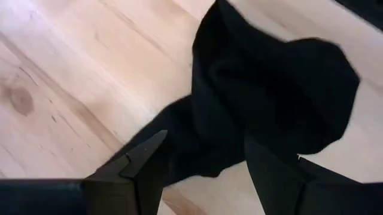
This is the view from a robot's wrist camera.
To be in line with the small black cloth @ (x=263, y=101), the fingertips should slide 4.5 cm to the right.
The up/down offset of the small black cloth @ (x=263, y=101) from the tool axis, in the end effector's frame, is 0.9 cm up.
